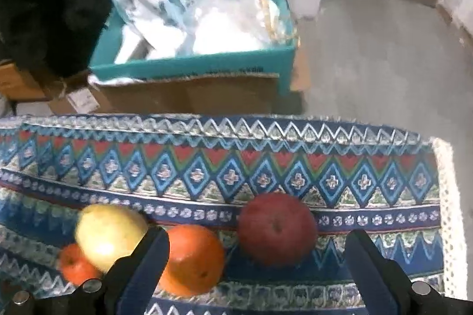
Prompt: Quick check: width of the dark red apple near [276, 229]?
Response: Approx. 67 millimeters

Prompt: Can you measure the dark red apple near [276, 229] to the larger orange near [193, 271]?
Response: Approx. 76 millimeters

